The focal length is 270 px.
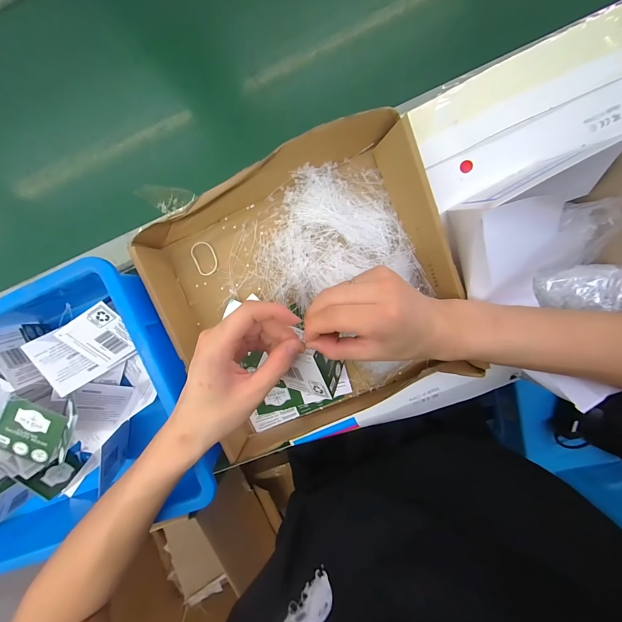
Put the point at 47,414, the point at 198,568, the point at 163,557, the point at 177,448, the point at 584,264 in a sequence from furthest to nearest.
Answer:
the point at 163,557 > the point at 198,568 > the point at 47,414 > the point at 584,264 > the point at 177,448

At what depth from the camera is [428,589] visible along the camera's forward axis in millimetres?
234

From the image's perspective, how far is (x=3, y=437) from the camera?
11.66 inches

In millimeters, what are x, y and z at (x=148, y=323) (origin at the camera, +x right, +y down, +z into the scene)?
(-165, 13, 272)

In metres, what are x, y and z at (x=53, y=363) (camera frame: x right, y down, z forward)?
(-0.290, 0.059, 0.301)

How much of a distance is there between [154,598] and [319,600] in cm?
119.8

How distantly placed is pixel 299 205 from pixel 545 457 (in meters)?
0.746

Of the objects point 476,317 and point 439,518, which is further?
point 439,518

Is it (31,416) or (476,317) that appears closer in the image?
(476,317)

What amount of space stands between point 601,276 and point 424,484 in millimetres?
282

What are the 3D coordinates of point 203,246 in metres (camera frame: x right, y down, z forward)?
(-0.132, -0.079, 0.325)

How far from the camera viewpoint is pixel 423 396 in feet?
1.134

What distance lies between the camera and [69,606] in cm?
22.6

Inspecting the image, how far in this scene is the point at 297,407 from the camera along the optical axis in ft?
1.138

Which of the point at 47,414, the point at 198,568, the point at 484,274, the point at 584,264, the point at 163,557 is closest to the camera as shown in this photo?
the point at 484,274

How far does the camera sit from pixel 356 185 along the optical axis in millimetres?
303

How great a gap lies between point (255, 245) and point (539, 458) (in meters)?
0.752

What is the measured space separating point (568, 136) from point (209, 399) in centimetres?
45.1

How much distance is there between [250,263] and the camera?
323 millimetres

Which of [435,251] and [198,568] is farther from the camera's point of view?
[198,568]

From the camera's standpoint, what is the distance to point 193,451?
21.5 centimetres

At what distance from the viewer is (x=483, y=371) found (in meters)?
0.286

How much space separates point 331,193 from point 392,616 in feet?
1.321
